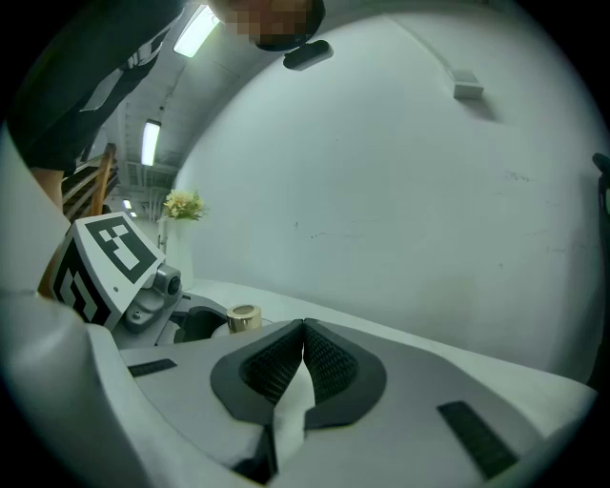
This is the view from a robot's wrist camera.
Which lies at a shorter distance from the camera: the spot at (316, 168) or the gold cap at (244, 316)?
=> The gold cap at (244, 316).
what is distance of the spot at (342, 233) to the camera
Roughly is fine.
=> 341 millimetres.
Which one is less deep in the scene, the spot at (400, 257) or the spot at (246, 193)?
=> The spot at (400, 257).
